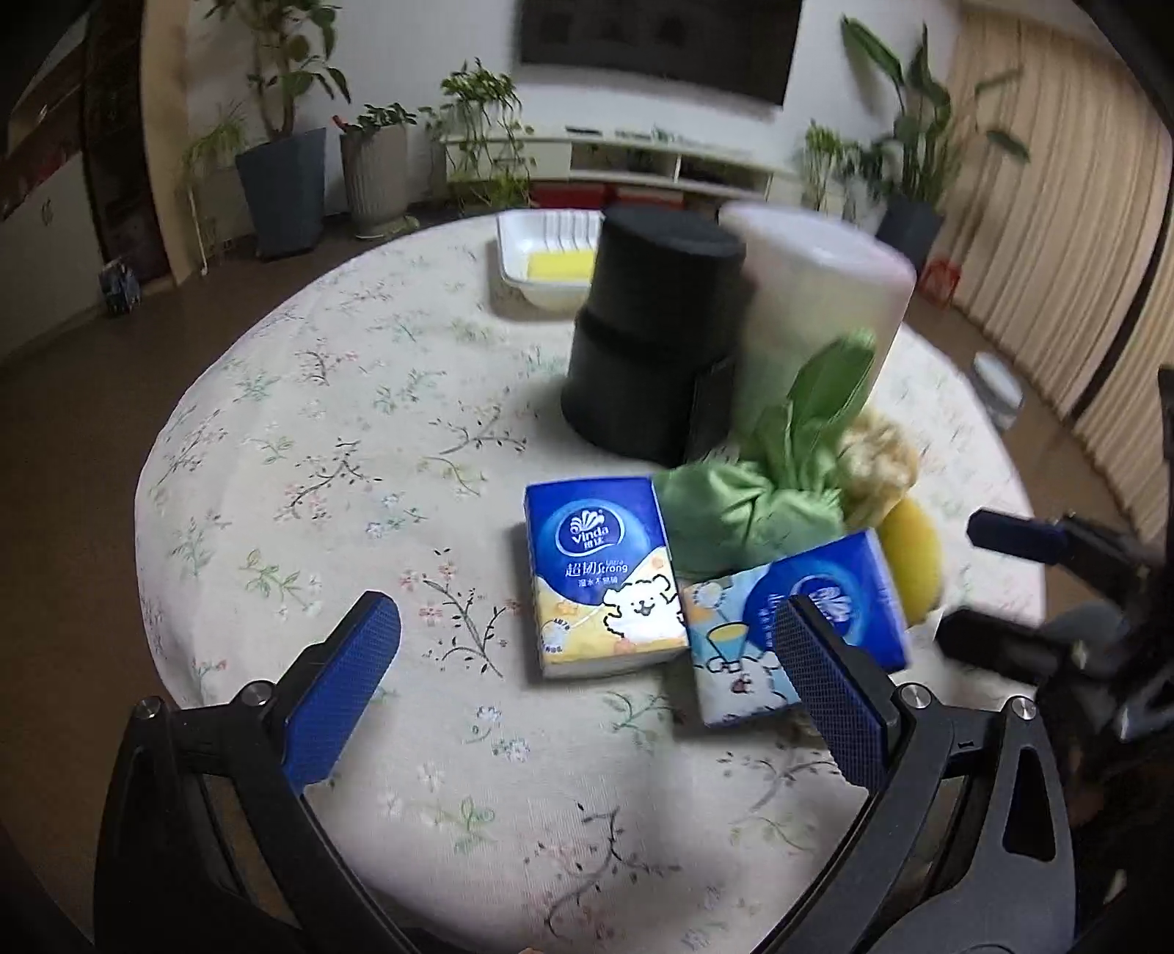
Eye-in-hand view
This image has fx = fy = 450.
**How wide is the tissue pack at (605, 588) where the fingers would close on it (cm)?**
5.0 centimetres

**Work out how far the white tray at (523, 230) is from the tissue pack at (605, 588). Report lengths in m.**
0.398 metres

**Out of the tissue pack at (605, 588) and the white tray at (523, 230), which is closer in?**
the tissue pack

